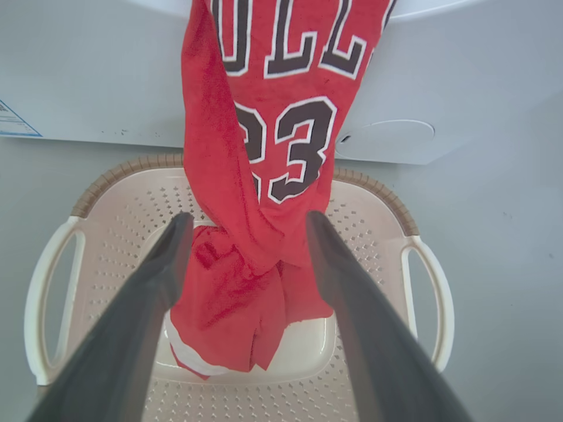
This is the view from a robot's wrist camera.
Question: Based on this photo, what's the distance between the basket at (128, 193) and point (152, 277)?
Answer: Approximately 20.2 centimetres

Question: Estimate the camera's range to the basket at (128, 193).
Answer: Approximately 25.0 centimetres

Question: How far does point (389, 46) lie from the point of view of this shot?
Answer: Approximately 21.3 centimetres

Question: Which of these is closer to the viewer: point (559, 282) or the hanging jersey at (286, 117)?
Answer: The hanging jersey at (286, 117)

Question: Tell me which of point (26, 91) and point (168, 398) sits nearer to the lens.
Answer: Point (26, 91)

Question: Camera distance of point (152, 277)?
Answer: Approximately 7.9 centimetres

